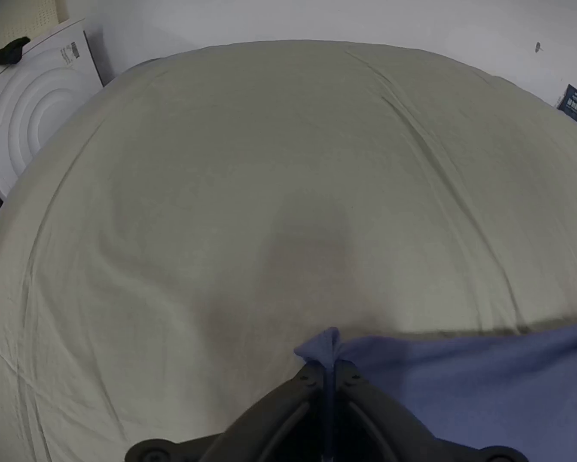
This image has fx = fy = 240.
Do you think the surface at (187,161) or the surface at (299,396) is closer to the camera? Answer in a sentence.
The nearer to the camera, of the surface at (187,161) and the surface at (299,396), is the surface at (299,396).
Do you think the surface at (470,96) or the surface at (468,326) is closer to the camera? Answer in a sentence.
The nearer to the camera, of the surface at (470,96) and the surface at (468,326), is the surface at (468,326).
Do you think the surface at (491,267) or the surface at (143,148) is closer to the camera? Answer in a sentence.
The nearer to the camera, of the surface at (491,267) and the surface at (143,148), is the surface at (491,267).
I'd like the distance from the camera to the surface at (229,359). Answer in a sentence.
The distance between the lens and the surface at (229,359) is 11.3 cm.
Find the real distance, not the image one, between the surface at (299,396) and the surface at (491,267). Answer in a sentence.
Measured in 3D, the distance from the surface at (299,396) to the surface at (491,267) is 14.8 cm.
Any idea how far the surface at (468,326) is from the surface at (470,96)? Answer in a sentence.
The direct distance between the surface at (468,326) and the surface at (470,96) works out to 41.2 cm.
